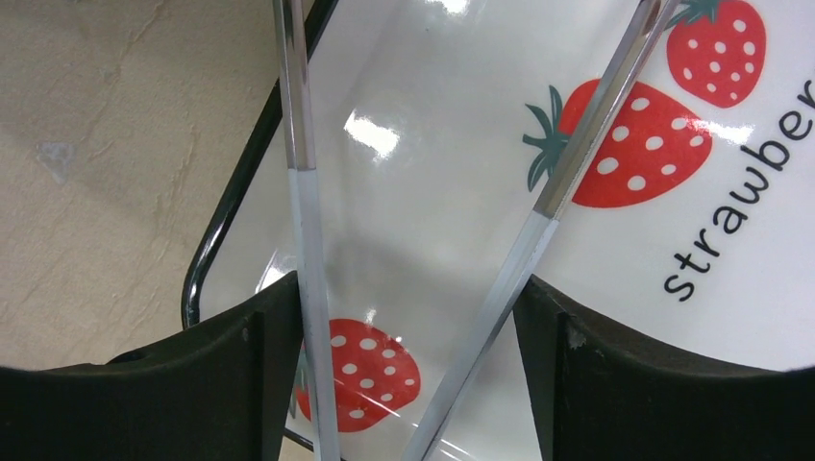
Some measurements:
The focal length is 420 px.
Query: Does the strawberry-print tray at (x=454, y=81) sit on the left-hand side of the gripper in this picture?
Result: No.
Query: What's the depth to the strawberry-print tray at (x=454, y=81)? Answer in cm. Number only.
Result: 14.9
